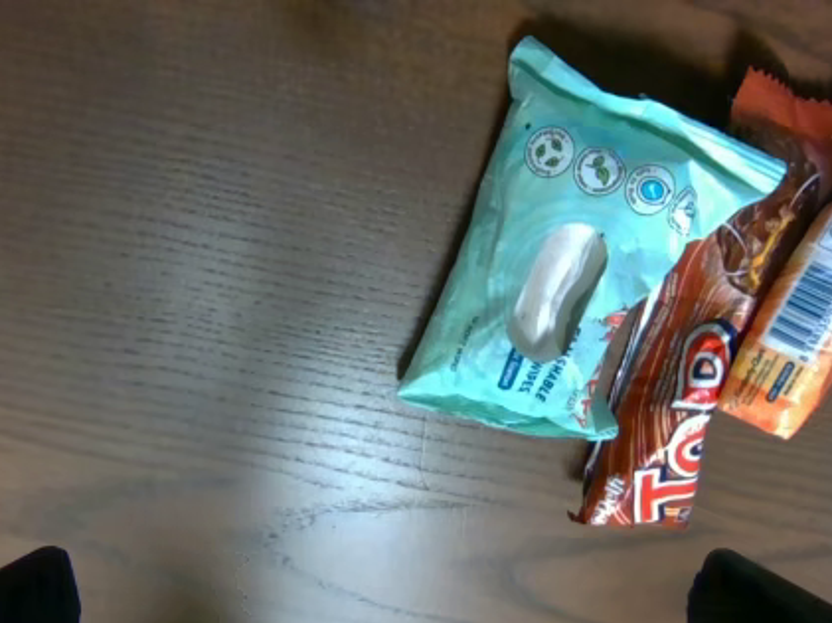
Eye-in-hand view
how far left right up down to get on the teal packet located at (576,250)
Options: 58 millimetres to the left, 18 millimetres up | 58 millimetres to the right, 18 millimetres up
58 millimetres to the right, 18 millimetres up
What's the along-axis gap between the gripper tips and the teal packet located at (576,250)?
Options: 191 millimetres | 112 millimetres
112 millimetres
If I wanted my jaws lined up with the orange packet located at (821,315), how far would I slide sideways?
Options: 142 millimetres to the right | 142 millimetres to the left
142 millimetres to the right
Which direction and how far sideways to align the fingertips with the brown candy bar?
Options: 102 millimetres to the left | 102 millimetres to the right
102 millimetres to the right
How much distance separates the camera from the brown candy bar?
Options: 452 millimetres | 221 millimetres
221 millimetres
How far must you still advance to be level with the orange packet located at (821,315)?
Options: 120 millimetres | 176 millimetres
120 millimetres
